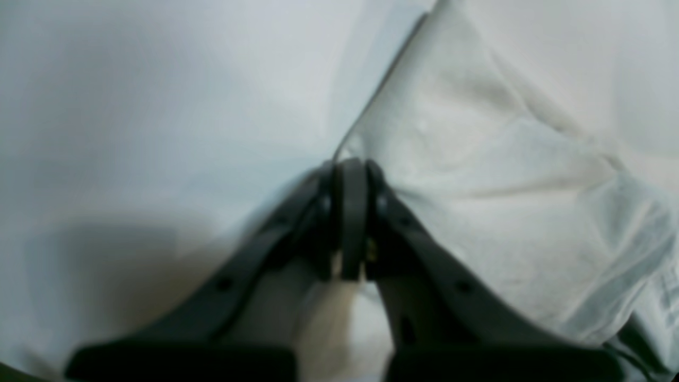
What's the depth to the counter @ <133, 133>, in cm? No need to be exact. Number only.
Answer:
9
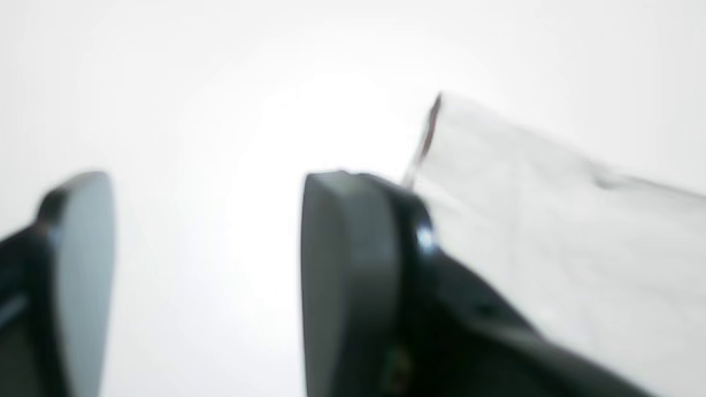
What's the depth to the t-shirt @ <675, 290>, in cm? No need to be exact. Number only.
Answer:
27
